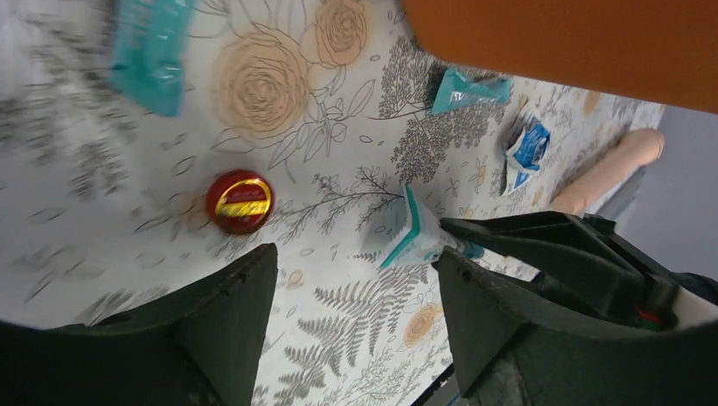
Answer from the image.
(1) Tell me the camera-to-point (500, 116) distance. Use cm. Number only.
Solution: 26
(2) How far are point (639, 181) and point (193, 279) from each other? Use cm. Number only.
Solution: 87
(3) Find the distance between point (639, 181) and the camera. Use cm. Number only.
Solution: 74
